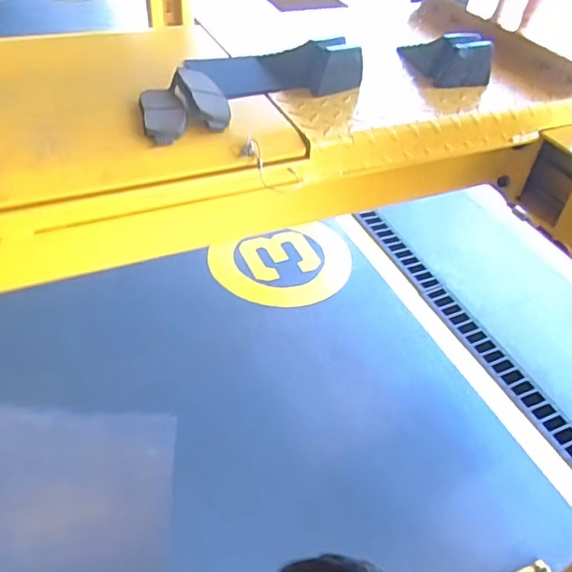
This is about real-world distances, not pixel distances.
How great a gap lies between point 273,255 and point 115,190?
168.7 centimetres

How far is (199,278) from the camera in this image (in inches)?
83.64

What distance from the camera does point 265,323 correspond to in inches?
82.57

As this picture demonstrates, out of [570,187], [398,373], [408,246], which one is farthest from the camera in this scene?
[408,246]

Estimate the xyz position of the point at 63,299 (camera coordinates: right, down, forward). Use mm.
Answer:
(-765, 48, 1851)

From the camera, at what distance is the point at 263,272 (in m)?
2.277

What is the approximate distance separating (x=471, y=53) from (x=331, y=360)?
1.311 metres

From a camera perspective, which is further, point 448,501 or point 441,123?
point 448,501

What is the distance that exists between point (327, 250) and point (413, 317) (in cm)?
50.8

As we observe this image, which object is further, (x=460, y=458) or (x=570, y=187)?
(x=460, y=458)

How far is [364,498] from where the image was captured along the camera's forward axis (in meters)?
1.613

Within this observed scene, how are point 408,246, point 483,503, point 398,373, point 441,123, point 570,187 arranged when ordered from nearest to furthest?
point 441,123, point 570,187, point 483,503, point 398,373, point 408,246

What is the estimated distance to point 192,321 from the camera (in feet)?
6.618

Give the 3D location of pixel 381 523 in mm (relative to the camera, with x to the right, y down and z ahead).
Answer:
(279, 690, 1564)

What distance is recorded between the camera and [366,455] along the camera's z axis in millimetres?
1703

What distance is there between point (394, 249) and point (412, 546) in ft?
4.217

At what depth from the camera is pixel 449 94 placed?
0.866 meters

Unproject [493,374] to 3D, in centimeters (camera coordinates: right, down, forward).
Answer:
(73.6, 31.2, 191.0)

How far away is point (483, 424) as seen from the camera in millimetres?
1701

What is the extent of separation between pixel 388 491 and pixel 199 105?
1.303 metres

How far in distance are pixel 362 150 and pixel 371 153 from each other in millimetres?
16

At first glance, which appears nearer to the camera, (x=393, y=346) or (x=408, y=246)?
(x=393, y=346)

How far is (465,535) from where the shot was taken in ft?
4.926
